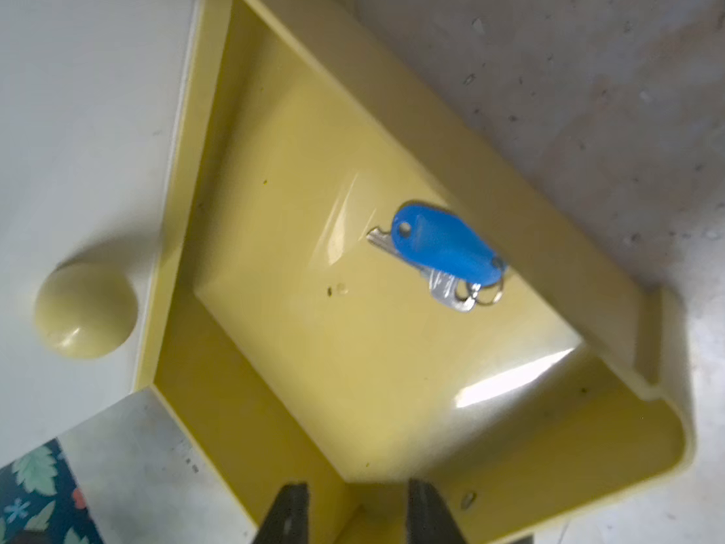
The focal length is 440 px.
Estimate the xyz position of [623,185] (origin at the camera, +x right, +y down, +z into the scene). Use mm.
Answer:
(82, -26, 142)

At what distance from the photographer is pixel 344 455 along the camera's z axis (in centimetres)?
25.6

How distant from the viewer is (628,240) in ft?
0.48

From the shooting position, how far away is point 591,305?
0.374 ft

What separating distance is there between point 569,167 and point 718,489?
113mm

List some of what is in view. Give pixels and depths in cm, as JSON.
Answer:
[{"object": "blue tag", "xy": [440, 255], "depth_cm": 17.3}]

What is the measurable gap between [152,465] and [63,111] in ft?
1.40

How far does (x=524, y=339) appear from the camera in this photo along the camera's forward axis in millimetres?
175

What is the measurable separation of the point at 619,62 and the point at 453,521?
0.13 m

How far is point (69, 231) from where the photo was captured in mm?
128

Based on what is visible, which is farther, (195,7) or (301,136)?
(301,136)

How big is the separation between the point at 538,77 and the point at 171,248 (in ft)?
0.47

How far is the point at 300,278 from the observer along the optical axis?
0.753 ft

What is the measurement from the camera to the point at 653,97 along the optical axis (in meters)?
0.13

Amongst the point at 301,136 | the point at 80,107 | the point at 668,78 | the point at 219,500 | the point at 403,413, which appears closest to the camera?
the point at 80,107

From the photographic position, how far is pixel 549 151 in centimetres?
15.0

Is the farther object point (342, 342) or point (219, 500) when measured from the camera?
point (219, 500)

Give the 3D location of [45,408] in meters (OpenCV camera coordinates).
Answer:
(-0.125, 0.050, 0.169)
